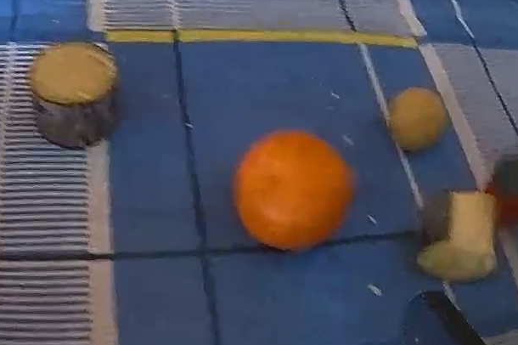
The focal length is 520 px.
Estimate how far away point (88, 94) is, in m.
0.189
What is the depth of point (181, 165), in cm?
20.5
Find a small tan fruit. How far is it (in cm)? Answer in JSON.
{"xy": [415, 110], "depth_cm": 21.1}
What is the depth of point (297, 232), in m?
0.169
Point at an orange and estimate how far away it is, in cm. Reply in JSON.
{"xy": [292, 187], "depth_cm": 16.8}
